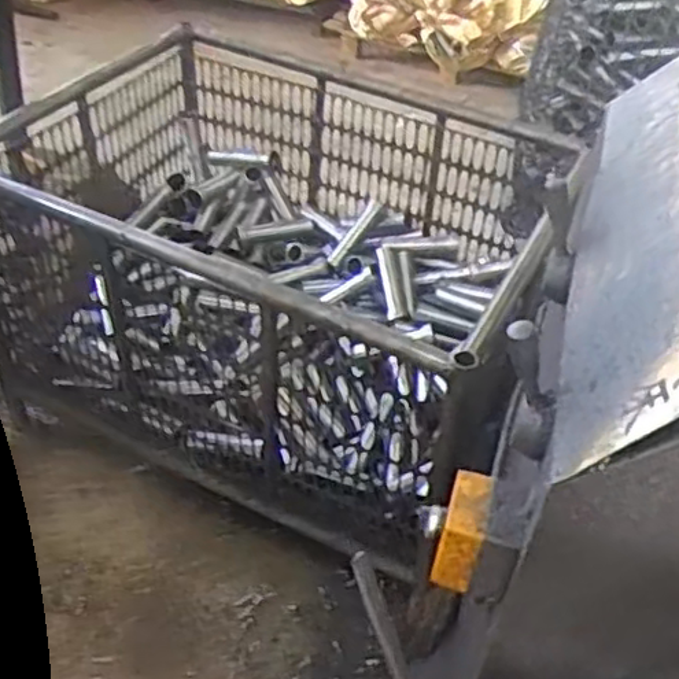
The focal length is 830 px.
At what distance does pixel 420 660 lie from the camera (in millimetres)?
1471

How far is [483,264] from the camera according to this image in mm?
1817

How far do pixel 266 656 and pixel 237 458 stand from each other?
0.368 metres

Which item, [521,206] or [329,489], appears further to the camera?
[521,206]

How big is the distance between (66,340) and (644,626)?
135.0cm

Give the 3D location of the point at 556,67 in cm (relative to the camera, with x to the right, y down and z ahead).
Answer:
(58.4, -73.2, 220.7)

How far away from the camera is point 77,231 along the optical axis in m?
1.639

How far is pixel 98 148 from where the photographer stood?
5.809ft

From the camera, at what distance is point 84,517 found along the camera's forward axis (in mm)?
1708

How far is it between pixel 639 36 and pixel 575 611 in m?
1.745

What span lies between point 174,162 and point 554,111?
101.4cm

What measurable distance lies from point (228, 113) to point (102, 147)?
12.70 inches

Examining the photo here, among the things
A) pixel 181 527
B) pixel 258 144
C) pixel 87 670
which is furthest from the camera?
pixel 258 144

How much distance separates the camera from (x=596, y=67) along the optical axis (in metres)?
2.097

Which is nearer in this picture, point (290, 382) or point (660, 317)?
point (660, 317)

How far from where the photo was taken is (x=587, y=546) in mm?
606

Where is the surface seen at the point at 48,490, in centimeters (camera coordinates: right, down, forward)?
(-60.8, 31.6, 175.4)

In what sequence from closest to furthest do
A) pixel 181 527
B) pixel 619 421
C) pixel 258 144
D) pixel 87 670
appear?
pixel 619 421 → pixel 87 670 → pixel 181 527 → pixel 258 144

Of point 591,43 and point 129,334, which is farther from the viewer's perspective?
point 591,43

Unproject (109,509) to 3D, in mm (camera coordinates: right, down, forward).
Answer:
(-474, 350, 1719)

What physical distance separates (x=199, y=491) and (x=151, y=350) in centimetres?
30.9

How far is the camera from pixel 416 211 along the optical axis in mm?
1913

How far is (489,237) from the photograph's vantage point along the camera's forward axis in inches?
71.92
